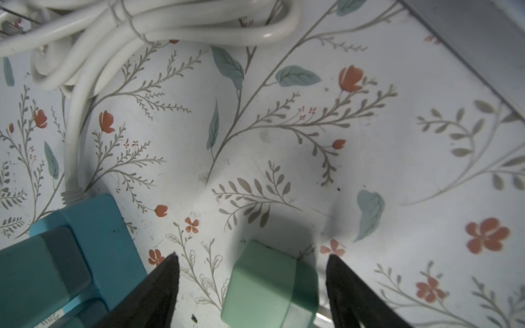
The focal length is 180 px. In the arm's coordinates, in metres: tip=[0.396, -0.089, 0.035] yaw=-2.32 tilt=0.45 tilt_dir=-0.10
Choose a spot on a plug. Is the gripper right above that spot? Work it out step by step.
Plug: pixel (270, 286)
Spot straight below the gripper: (254, 255)
Gap right in the image ≈ 0.010 m
Gap up in the image ≈ -0.010 m
Image right, in the arm's axes = (cos(yaw), sin(yaw)) = (cos(-2.32), sin(-2.32)) = (-0.681, -0.732)
Image up, in the arm's axes = (-sin(yaw), cos(yaw)) = (0.732, -0.681)
Move = gap right × image right + gap up × image up = 0.010 × (-0.681, -0.732) + (-0.010) × (0.732, -0.681) = (-0.014, -0.001) m
New position = tip + move = (0.396, -0.089) + (-0.014, -0.001) = (0.382, -0.090) m
Distance to move = √((-0.014)² + (-0.001)²) = 0.014 m
Lined up (within 0.02 m)? 0.014 < 0.02, so yes
